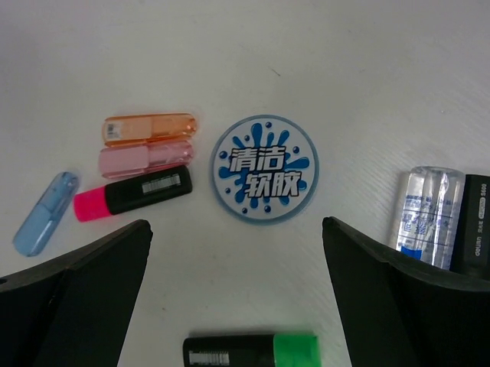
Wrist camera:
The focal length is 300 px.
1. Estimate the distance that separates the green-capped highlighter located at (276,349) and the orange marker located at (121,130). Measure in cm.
21.5 cm
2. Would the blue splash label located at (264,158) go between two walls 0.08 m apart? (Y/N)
Y
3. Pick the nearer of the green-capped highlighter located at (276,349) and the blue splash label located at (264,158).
the blue splash label
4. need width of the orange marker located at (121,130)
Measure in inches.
0.9 in
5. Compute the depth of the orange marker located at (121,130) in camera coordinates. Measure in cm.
26.0 cm
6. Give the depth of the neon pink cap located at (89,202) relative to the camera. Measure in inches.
10.2 in
